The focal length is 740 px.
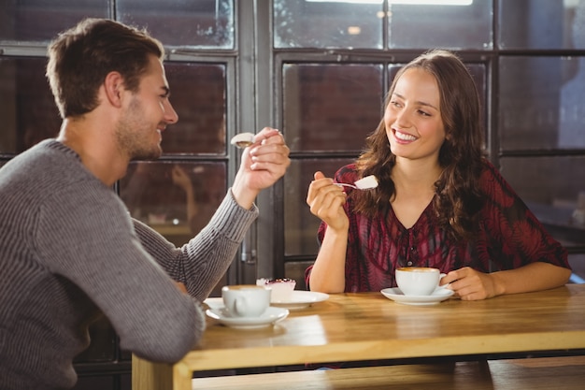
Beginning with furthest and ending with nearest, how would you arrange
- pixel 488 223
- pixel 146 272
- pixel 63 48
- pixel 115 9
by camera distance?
pixel 115 9 > pixel 488 223 > pixel 63 48 > pixel 146 272

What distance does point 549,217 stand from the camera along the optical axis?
314cm

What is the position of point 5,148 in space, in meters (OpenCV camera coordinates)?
(-1.05, -0.17, 2.71)

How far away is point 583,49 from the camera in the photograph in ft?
10.0

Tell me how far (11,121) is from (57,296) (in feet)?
4.93

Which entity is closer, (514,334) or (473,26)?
(514,334)

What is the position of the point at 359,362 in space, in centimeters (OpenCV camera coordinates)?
(21, 51, 228)

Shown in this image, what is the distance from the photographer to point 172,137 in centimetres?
285

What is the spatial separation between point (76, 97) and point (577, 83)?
226 centimetres

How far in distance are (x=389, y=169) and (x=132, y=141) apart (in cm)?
101

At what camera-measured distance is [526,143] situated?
3.03 metres

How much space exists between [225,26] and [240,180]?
1075mm

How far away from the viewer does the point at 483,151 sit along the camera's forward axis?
2963 millimetres

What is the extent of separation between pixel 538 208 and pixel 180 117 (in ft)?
4.95

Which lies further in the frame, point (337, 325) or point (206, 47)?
point (206, 47)

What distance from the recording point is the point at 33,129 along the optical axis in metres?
2.73

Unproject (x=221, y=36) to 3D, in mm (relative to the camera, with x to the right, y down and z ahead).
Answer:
(-273, -606, 2826)

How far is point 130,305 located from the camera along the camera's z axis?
126 centimetres

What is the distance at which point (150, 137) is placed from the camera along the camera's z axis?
162cm

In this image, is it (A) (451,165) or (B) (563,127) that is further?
(B) (563,127)

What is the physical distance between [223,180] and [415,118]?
902mm

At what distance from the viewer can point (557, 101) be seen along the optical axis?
3061mm

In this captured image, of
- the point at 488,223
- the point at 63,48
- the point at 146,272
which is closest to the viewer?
the point at 146,272
